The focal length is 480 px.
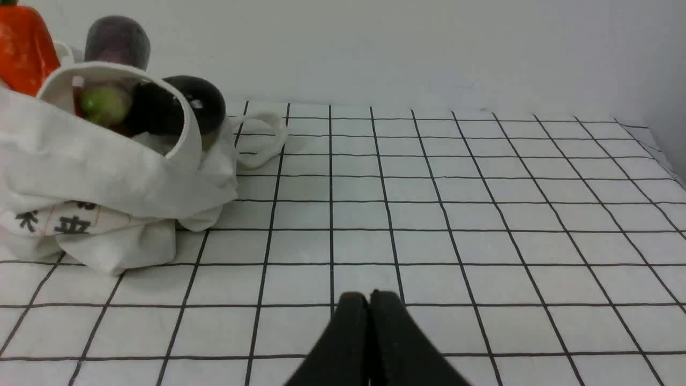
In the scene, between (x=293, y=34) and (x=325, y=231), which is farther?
(x=293, y=34)

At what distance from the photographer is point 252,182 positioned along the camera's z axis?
0.444 m

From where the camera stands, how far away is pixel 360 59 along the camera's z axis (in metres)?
0.568

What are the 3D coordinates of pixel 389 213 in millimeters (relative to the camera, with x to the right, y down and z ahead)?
(40, 13, 423)

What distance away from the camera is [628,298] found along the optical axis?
1.169 feet

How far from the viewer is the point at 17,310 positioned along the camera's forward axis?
309 mm

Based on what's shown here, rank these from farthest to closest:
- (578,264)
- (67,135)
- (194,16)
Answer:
(194,16) > (578,264) > (67,135)

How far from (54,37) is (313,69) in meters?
0.287

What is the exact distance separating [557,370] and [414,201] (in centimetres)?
36.1

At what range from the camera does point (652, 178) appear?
51.2cm

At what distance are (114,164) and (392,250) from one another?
0.207 meters

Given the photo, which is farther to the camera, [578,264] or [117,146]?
[578,264]

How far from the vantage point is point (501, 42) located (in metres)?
0.562

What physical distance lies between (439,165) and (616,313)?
0.702 feet

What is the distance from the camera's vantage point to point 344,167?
0.479 metres

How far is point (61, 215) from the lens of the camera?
0.287 m

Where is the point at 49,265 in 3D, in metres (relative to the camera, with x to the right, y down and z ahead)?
(-0.207, 0.048, 0.344)

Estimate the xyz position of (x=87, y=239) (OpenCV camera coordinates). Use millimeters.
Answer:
(-161, 27, 307)

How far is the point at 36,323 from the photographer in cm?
30.2

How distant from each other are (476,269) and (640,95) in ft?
1.322

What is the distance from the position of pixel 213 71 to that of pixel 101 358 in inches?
14.72

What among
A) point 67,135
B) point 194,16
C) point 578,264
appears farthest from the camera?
point 194,16

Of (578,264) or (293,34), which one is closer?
(578,264)
